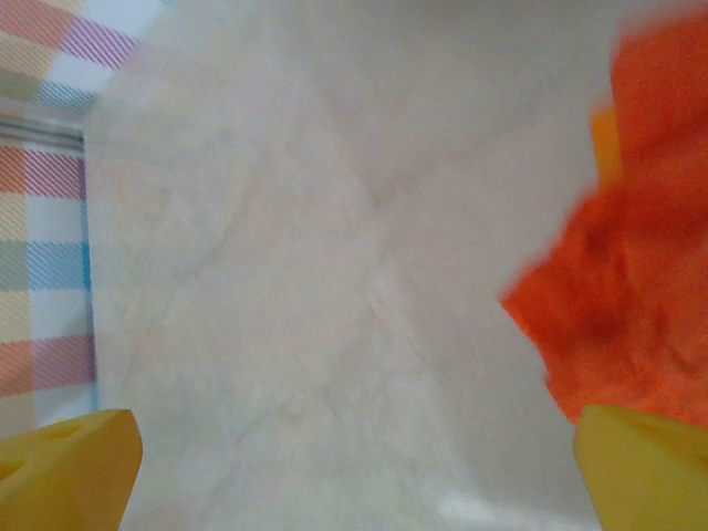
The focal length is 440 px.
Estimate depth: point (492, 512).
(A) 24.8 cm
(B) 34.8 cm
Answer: A
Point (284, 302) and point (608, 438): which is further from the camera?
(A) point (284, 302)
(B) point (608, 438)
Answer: A
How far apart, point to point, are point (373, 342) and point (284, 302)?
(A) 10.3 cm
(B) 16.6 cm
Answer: A
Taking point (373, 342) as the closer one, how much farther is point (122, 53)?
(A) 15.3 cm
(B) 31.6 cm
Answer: B
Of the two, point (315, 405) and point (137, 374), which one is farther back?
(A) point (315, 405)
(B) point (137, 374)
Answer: B
